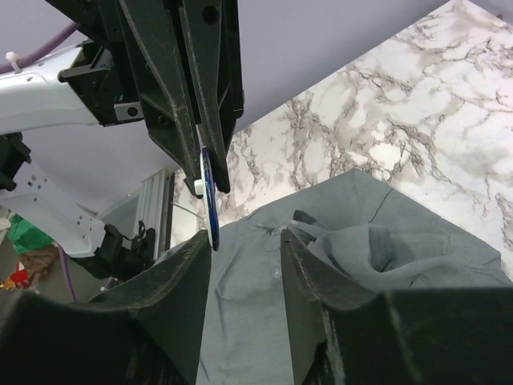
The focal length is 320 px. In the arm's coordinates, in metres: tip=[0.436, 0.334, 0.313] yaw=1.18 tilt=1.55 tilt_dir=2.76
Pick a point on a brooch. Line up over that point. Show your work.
Brooch: at (208, 192)
Going straight down, the gripper lands at: (245, 235)
Offset right in the image ≈ 0.005 m (measured in the arm's xy plane; from this camera angle, the point appears left of the landing spot)
Offset up in the image ≈ -0.001 m
Image right, in the arm's axes = (cos(yaw), sin(yaw)) = (cos(1.18), sin(1.18)) = (0.381, 0.925)
Image up, in the arm's axes = (-sin(yaw), cos(yaw)) = (-0.925, 0.381)
Move = offset right × image right + offset up × image up = 0.005 × (0.381, 0.925) + (-0.001) × (-0.925, 0.381) = (0.003, 0.004) m
Goal = tip + move = (0.436, 0.334) + (0.003, 0.004) = (0.439, 0.338) m
Length of the move = √(0.003² + 0.004²) = 0.005 m
Lined up to begin with (within 0.02 m)? 0.005 < 0.02, so yes
